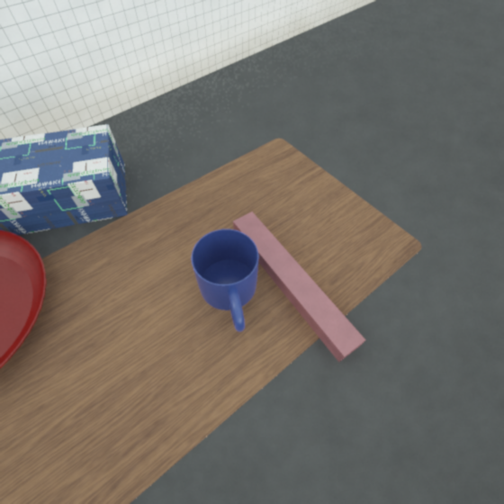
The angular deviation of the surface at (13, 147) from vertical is 90 degrees.
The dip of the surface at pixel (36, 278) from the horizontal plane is 35 degrees.
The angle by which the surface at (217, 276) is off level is 0 degrees.
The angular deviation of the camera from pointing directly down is 33 degrees.
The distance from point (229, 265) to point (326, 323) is 0.14m.
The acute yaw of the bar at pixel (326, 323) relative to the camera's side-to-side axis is 56 degrees.
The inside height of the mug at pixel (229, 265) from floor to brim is 0.06m.
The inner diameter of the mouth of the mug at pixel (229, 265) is 0.07m.
